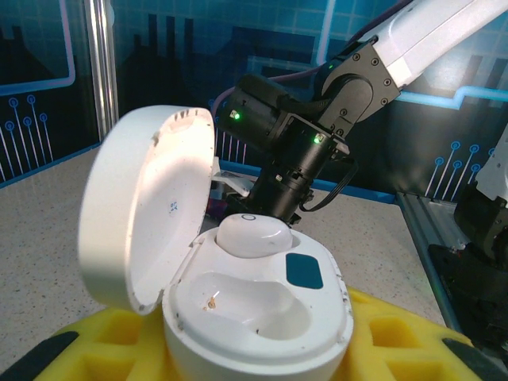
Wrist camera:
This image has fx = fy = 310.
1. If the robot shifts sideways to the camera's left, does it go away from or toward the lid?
toward
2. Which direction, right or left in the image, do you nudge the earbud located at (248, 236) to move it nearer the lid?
left
